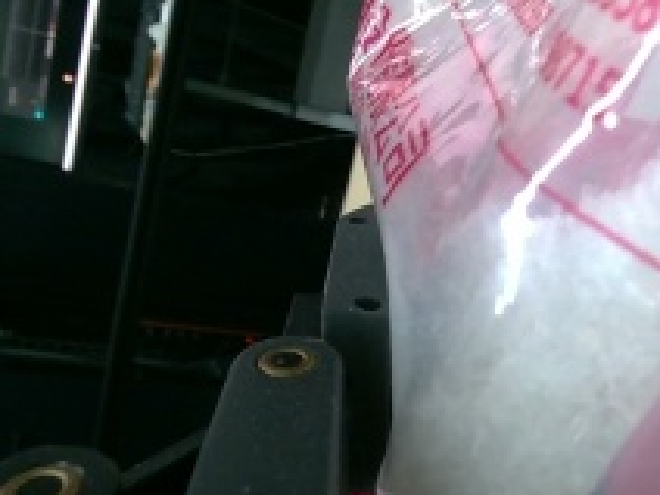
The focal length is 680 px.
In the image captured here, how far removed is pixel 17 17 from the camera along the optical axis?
160.0 cm

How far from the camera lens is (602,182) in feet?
0.205

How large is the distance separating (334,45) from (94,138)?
61.6 centimetres

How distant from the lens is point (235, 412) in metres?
0.069

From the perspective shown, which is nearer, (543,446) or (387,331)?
(543,446)

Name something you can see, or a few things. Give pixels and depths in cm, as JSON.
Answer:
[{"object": "plastic bag", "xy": [558, 275], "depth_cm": 6.5}]

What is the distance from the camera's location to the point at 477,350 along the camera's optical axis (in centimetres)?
7.3

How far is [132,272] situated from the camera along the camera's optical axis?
1.215 metres

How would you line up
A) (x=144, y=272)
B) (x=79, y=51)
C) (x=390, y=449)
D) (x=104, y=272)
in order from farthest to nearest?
1. (x=104, y=272)
2. (x=79, y=51)
3. (x=144, y=272)
4. (x=390, y=449)

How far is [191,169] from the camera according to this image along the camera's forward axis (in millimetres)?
1762

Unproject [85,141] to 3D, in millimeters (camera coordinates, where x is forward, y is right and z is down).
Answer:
(1692, -575, -252)

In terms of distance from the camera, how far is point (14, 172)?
65.05 inches

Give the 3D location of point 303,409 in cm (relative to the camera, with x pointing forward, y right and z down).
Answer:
(6.9, -0.2, 1.7)

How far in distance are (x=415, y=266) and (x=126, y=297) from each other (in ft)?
3.905

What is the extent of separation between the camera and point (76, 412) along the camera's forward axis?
157.8cm

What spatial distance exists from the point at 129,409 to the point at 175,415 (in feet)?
0.335

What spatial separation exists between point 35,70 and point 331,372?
173.9cm

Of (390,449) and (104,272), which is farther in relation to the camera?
(104,272)
